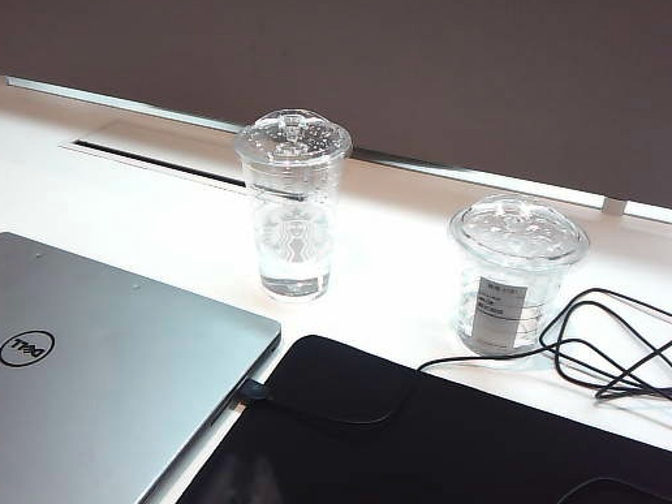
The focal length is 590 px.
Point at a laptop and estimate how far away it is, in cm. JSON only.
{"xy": [78, 371], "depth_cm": 43.9}
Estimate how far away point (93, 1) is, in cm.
87.2
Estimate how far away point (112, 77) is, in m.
0.94
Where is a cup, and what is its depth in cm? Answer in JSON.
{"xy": [292, 150], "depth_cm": 46.3}
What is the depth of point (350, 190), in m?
0.72
